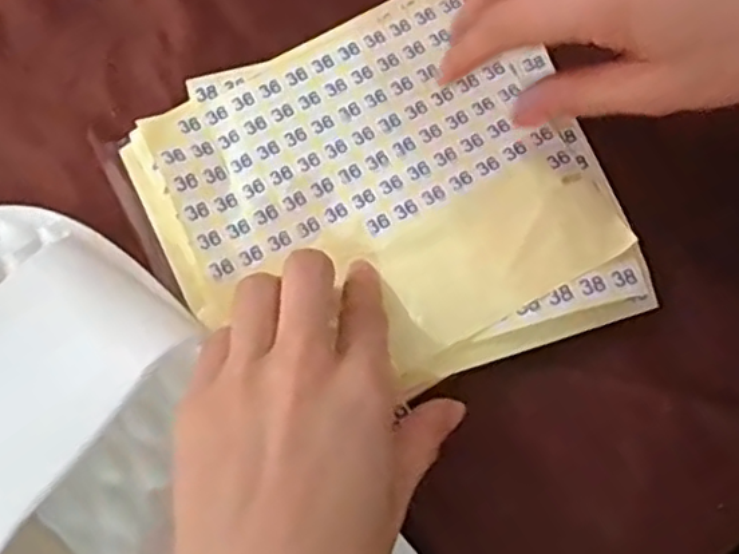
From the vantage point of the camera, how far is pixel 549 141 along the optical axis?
345mm

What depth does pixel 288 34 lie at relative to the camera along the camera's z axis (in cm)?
38.5

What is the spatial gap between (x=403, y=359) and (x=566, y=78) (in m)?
0.13

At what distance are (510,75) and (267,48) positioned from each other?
0.401 feet

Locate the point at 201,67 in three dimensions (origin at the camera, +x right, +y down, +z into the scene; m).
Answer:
(-0.084, -0.105, 0.384)

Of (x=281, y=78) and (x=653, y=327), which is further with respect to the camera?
(x=281, y=78)

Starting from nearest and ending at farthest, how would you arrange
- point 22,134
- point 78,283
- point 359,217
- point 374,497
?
1. point 374,497
2. point 78,283
3. point 359,217
4. point 22,134

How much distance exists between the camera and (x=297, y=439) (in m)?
0.24

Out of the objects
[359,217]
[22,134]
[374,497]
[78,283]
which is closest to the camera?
[374,497]

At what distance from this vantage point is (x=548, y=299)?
0.32 meters

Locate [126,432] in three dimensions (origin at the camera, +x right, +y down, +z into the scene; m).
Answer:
(-0.096, 0.061, 0.321)

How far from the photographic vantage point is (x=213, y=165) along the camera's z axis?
35.6 cm

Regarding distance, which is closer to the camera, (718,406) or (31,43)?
(718,406)

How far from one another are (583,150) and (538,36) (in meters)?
0.08

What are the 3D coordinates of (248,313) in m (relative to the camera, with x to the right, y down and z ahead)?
(-0.043, 0.012, 0.281)

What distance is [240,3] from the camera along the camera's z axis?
0.39 meters

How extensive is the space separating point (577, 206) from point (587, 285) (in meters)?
0.04

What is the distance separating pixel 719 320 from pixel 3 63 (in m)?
0.37

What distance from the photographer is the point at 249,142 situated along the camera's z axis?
36.0cm

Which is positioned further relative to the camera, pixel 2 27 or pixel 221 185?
pixel 2 27

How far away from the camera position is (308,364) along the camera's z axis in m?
0.26

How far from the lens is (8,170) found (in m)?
0.38

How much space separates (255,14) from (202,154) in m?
0.09
